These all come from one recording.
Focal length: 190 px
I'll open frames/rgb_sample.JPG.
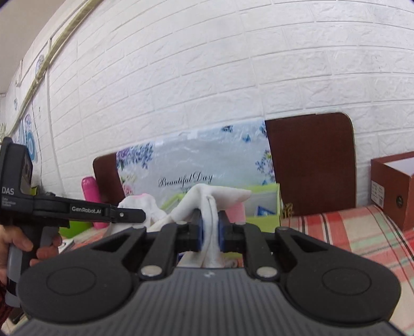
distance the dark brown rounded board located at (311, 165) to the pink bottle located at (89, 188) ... 70.5 cm
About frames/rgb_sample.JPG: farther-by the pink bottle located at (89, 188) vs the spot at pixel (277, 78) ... 20.3 cm
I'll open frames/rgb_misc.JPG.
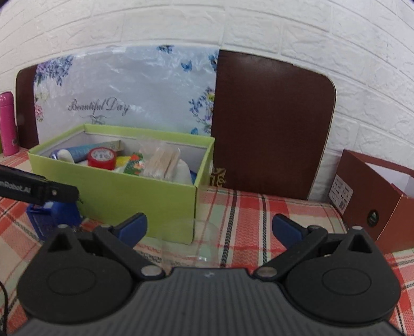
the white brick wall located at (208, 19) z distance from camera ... 27.3 cm
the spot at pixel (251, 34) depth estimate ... 27.5 cm
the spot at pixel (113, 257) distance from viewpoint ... 6.5 cm
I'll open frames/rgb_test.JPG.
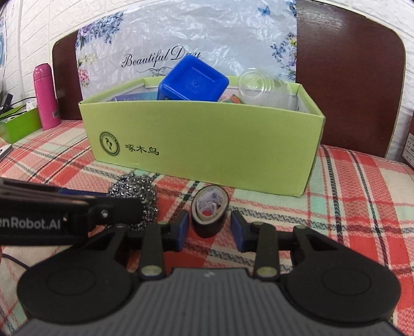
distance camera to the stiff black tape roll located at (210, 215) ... 14.2 cm
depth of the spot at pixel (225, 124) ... 16.2 cm
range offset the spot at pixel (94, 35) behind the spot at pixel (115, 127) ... 10.9 cm
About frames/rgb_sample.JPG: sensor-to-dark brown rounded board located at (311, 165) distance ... 41.0 cm
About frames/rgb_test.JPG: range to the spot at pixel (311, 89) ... 25.9 cm
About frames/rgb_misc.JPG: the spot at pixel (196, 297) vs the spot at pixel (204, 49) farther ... the spot at pixel (204, 49)
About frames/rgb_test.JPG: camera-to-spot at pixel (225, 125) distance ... 16.2 cm
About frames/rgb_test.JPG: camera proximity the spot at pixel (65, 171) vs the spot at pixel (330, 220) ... the spot at pixel (330, 220)
